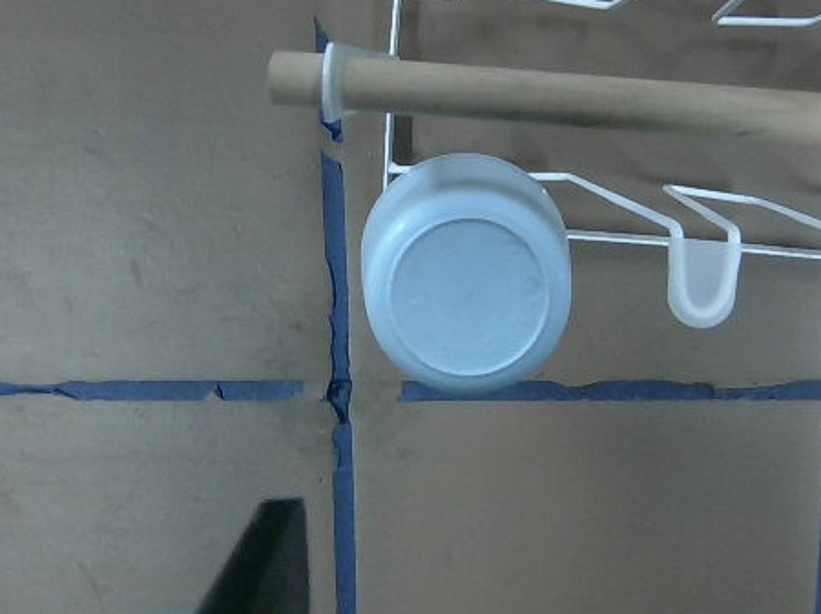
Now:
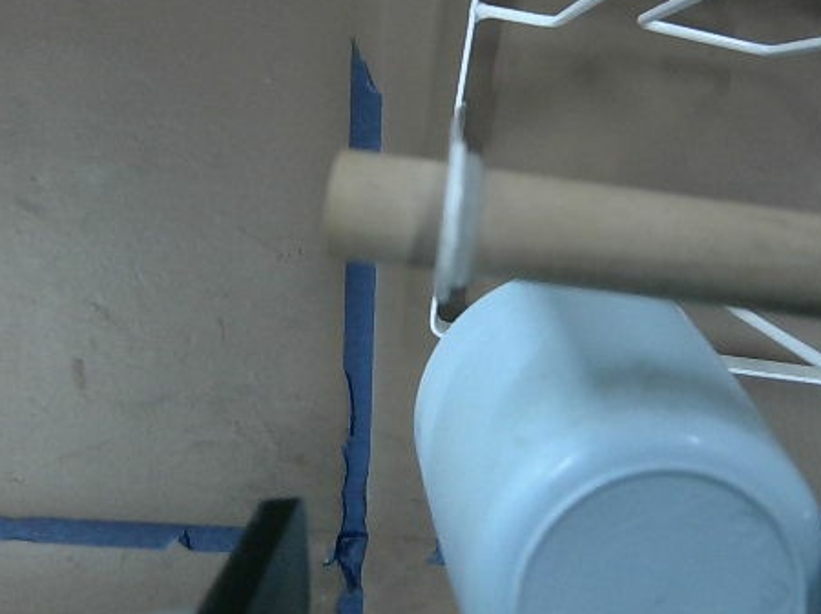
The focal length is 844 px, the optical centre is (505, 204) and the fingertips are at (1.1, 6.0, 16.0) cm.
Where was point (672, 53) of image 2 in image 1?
[544, 13]
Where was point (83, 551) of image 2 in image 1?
[145, 404]
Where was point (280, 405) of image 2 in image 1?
[281, 287]
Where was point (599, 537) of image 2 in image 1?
[433, 257]
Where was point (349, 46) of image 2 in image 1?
[313, 21]
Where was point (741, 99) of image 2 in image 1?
[597, 42]
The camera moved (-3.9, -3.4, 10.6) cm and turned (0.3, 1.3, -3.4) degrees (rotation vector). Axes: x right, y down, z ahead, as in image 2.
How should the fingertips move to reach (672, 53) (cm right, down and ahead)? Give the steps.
In image 1: (544, 13)
Lens distortion: small
Without the rotation = (544, 13) rotated by (-0.3, -1.3, 3.4) degrees = (536, 20)
Shift in x = 536 - 672 = -136 px
Pixels from centre = 536 - 505 = 31 px
Depth = (focal length × move right - pixels from centre × move ahead) / shift = (844 × (-3.9) - 31 × 10.6) / (-136) = (-3291.6 - 328.6) / (-136) = -3620.2 / (-136) = 26.6 cm
Right of the camera = (x - centre x) × depth / focal length = (672 - 505) × 26.6 / 844 = 5.3 cm
Down from the camera = (y - centre y) × depth / focal length = (53 - 204) × 26.6 / 844 = -4.8 cm
Offset = (right, down, depth) - fingertips = (5.3, -4.8, 26.6) - (1.1, 6.0, 16.0) = (4.2, -10.8, 10.6) cm
If I closed now, would that point be between the fingertips? no
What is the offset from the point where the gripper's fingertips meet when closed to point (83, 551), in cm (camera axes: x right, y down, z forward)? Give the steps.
In image 1: (145, 404)
Lens distortion: small
Without the rotation = (145, 404) rotated by (-0.3, -1.3, 3.4) degrees = (110, 388)
Shift in y = 388 - 551 = -163 px
Pixels from centre = 388 - 204 = 184 px
Depth = (focal length × move down - pixels from centre × move ahead) / shift = (844 × (-3.4) - 184 × 10.6) / (-163) = (-2869.6 - 1950.4) / (-163) = -4820 / (-163) = 29.6 cm
Right of the camera = (x - centre x) × depth / focal length = (83 - 505) × 29.6 / 844 = -14.8 cm
Down from the camera = (y - centre y) × depth / focal length = (551 - 204) × 29.6 / 844 = 12.2 cm
Offset = (right, down, depth) - fingertips = (-14.8, 12.2, 29.6) - (1.1, 6.0, 16.0) = (-15.9, 6.2, 13.6) cm
If I closed now, would that point be between the fingertips? no
